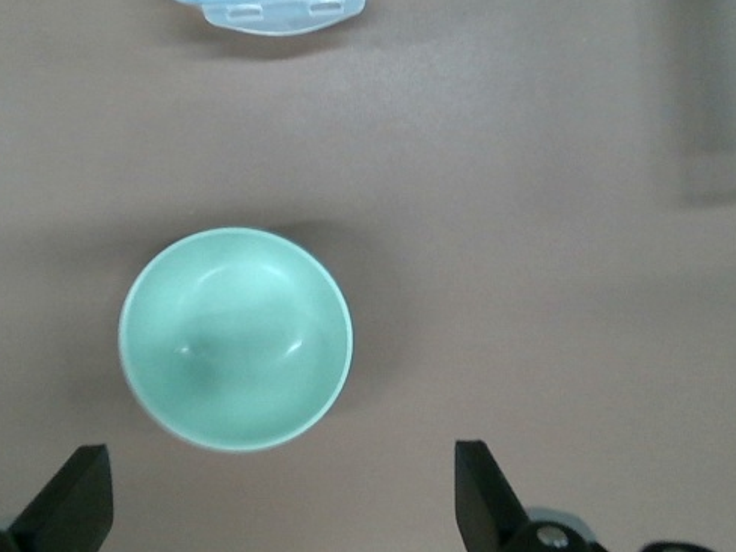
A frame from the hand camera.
will need to grip the green bowl at <236, 325>, how wide is it
Options: 0.072 metres | 0.021 metres | 0.039 metres | 0.134 metres
0.134 metres

Find the distance between the green bowl at <236, 325> and the camera.
Options: 0.965 metres | 0.376 metres | 0.602 metres
0.376 metres

